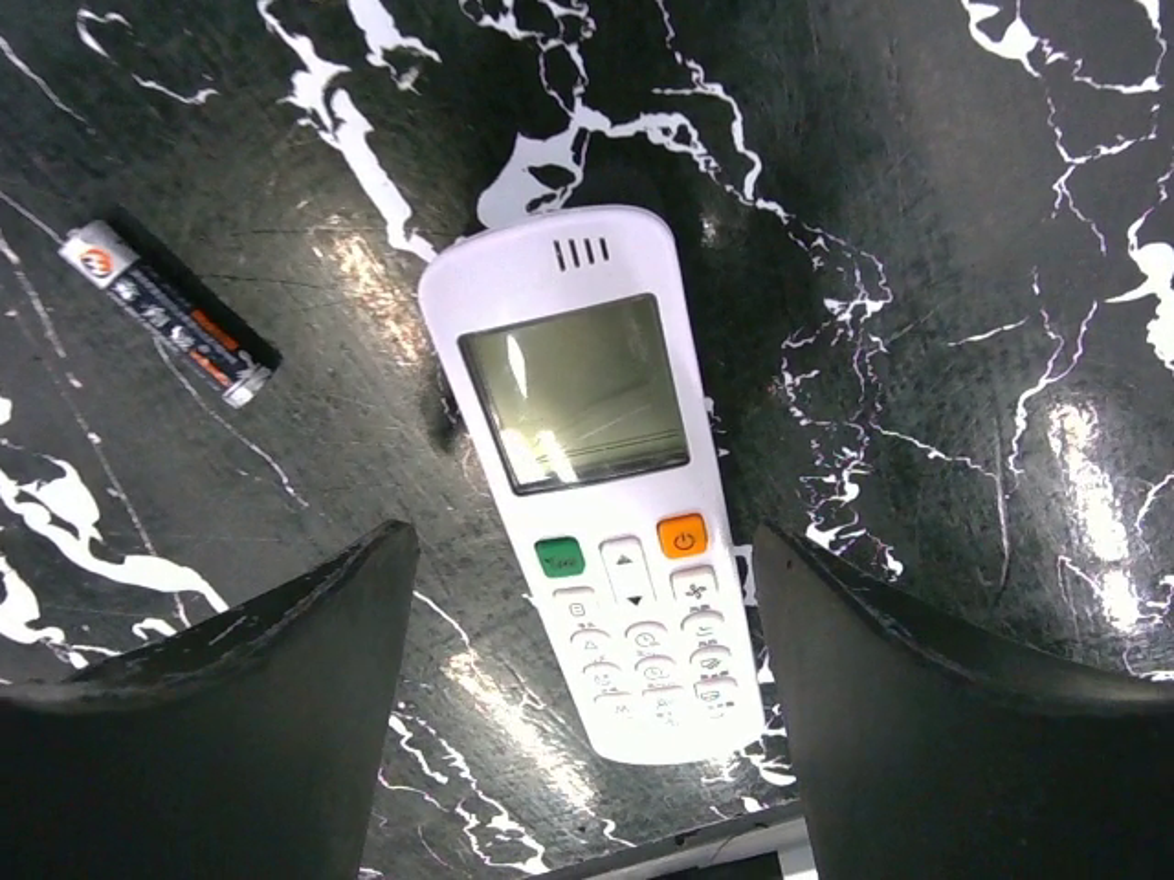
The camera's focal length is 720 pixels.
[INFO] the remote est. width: 1.8 inches
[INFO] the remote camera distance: 5.0 inches
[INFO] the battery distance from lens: 5.2 inches
